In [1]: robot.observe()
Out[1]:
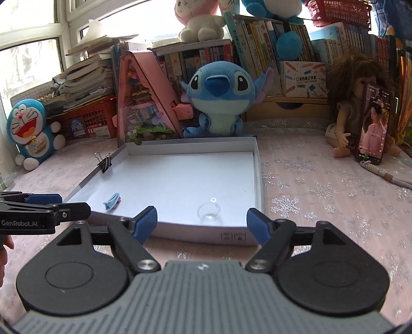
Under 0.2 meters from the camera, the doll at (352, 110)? No.
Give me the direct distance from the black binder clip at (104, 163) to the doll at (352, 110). 0.555 meters.
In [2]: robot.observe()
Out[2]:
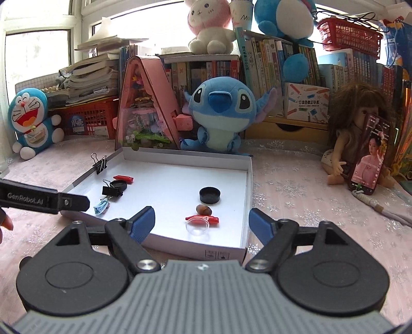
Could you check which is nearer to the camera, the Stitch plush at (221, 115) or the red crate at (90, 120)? The Stitch plush.
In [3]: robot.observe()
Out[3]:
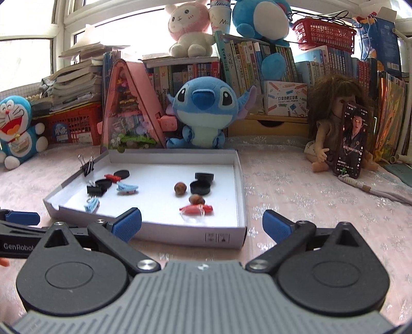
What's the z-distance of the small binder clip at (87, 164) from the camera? 0.344 meters.
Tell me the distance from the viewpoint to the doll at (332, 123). 0.376 meters.
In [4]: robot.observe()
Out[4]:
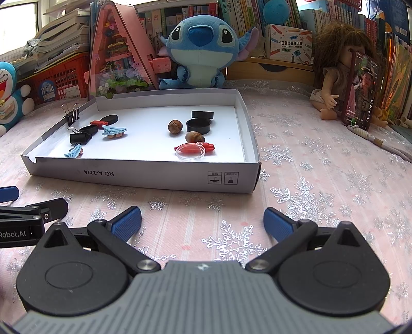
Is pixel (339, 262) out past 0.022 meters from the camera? Yes.
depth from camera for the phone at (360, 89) 0.274 meters.
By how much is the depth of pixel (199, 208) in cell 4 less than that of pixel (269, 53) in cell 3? 0.314 meters.
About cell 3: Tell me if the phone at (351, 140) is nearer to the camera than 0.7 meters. Yes.
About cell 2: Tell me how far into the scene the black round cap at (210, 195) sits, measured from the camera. 0.305 meters.
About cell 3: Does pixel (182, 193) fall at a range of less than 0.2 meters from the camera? No.
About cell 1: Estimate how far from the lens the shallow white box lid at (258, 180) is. 0.270 meters.
